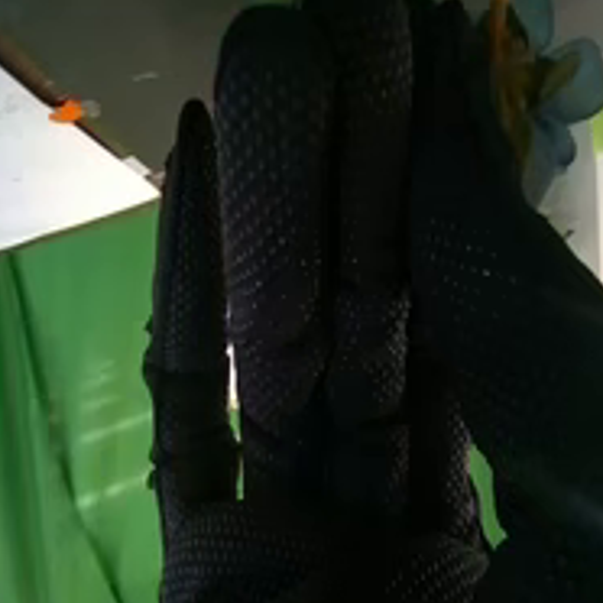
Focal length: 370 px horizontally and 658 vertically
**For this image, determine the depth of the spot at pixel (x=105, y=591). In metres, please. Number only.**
1.176

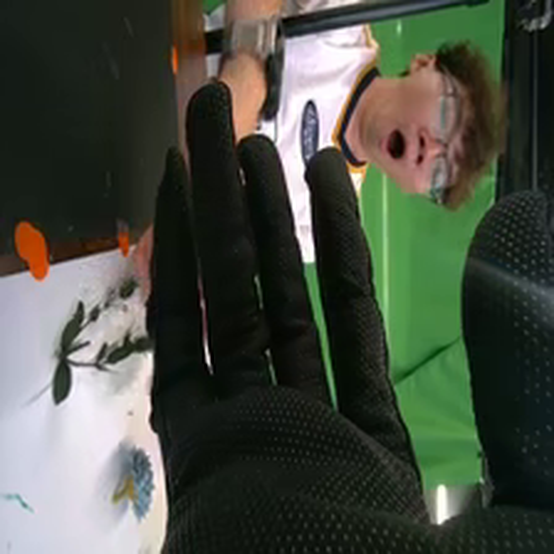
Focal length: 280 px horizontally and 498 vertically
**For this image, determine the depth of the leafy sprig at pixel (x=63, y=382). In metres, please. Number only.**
0.179

